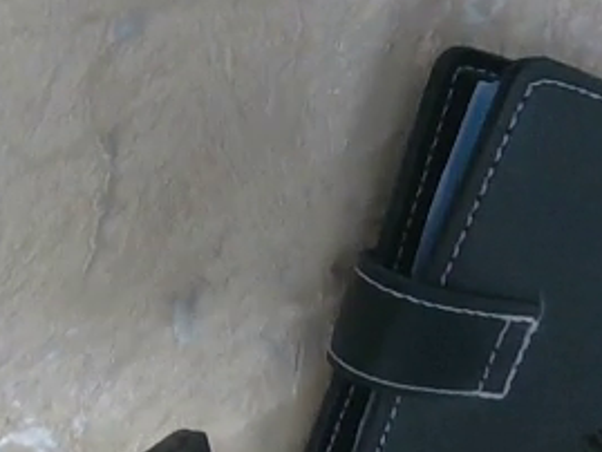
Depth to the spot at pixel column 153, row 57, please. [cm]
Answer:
15.3 cm
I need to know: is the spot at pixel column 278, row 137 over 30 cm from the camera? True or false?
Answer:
false
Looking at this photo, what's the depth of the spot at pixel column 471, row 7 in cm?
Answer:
16.4 cm
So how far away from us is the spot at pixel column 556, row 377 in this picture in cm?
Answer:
17.1 cm
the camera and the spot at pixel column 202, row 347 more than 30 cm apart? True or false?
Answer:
false
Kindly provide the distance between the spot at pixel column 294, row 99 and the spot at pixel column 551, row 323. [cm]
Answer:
6.3 cm
